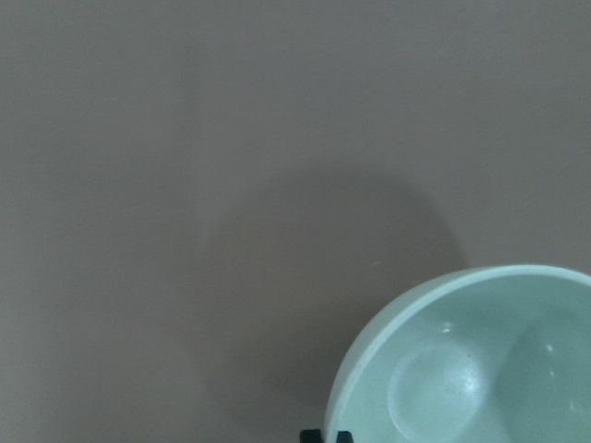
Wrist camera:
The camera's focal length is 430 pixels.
Given point [50, 192] and point [300, 352], return the one farther from the camera.
A. point [50, 192]
B. point [300, 352]
B.
Range to point [250, 206]?
A. 0.28 metres
B. 0.19 metres
C. 0.40 metres
B.
What depth would a depth sensor at the camera report for point [119, 352]?
A. 0.12 metres
B. 0.19 metres
B.
Depth of point [372, 82] from the viewer?
A. 0.11 metres
B. 0.69 metres
C. 0.37 metres
D. 0.20 metres
D.
In this image, is point [345, 183] over 0.3 metres away from the camera?
A. No
B. Yes
A.
How far from the camera would you say point [449, 427] is?
A. 0.20 metres
B. 0.06 metres
C. 0.11 metres
D. 0.35 metres
A.
Next, the distance between point [449, 427] and point [372, 82].
A. 0.25 metres
B. 0.16 metres
C. 0.11 metres
B.
